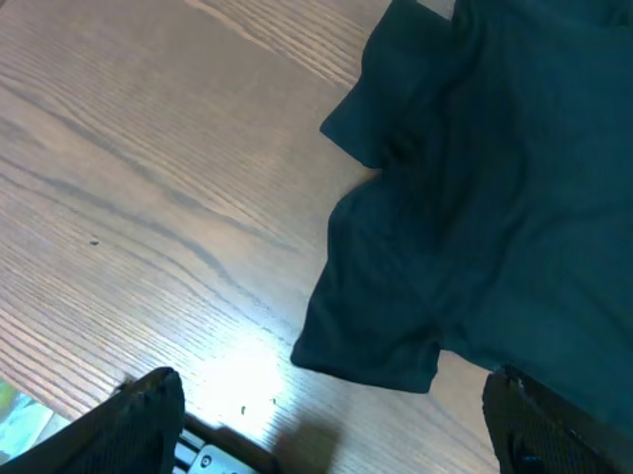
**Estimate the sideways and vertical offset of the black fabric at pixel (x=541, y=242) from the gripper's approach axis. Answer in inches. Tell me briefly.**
Move the gripper 8.9 inches right and 5.5 inches down.

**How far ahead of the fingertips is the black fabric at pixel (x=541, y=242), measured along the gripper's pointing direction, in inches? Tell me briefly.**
Something like 13.6 inches.

